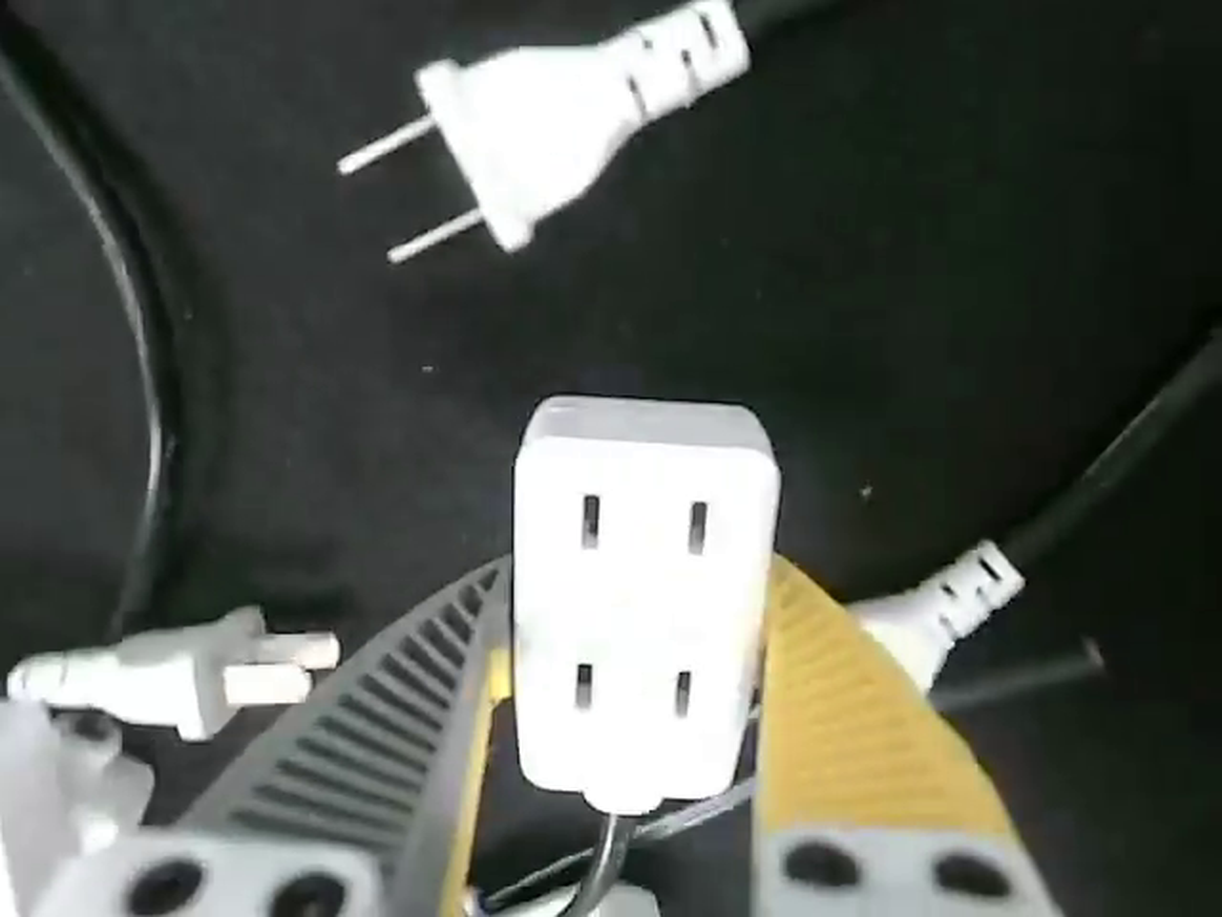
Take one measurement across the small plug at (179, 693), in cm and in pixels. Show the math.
Physical span ≈ 1.8 cm
Endpoints: (165, 631), (190, 739)
Span in the image = √((190 − 165)² + (739 − 631)²) = 111 px
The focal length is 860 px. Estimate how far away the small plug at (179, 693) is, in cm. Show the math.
Depth = focal length × physical span / span in the image = 860 × 1.8 / 111 = 13.9 cm
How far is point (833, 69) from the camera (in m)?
0.118
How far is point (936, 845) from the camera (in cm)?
7.5
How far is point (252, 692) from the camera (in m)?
0.141
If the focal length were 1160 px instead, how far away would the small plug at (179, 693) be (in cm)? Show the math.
Depth = focal length × physical span / span in the image = 1160 × 1.8 / 111 = 18.8 cm
